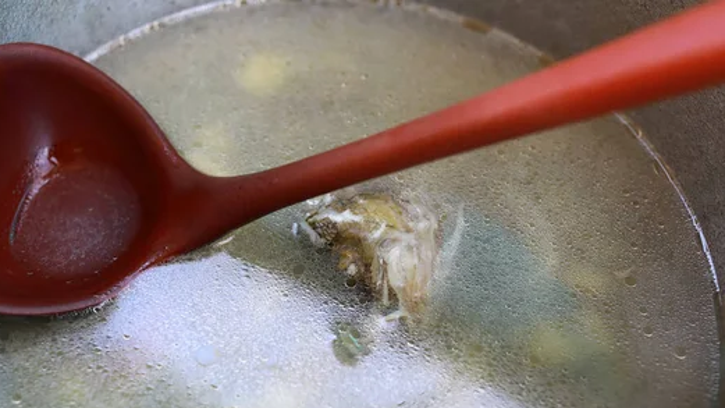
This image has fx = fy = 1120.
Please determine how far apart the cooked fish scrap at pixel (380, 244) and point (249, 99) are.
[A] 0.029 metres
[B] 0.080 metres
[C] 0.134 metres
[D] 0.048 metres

B

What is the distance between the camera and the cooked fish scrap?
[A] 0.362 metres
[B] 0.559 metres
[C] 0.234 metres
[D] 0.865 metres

A

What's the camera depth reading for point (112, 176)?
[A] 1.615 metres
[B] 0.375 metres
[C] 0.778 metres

B

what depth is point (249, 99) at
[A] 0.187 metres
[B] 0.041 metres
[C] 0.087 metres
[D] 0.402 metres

D

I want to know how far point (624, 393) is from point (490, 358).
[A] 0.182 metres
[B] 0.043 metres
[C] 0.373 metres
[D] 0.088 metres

B

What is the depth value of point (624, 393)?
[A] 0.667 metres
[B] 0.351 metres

B

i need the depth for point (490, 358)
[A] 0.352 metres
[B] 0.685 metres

A

